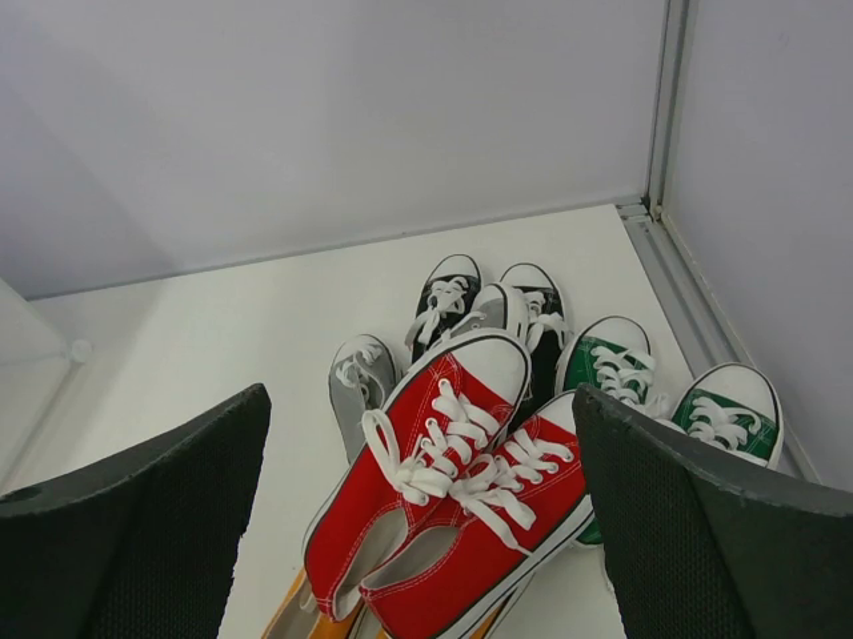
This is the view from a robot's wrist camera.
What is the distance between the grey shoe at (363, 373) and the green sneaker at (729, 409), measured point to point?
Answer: approx 34.9 centimeters
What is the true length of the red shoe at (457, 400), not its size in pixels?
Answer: Roughly 23.8 centimeters at its longest.
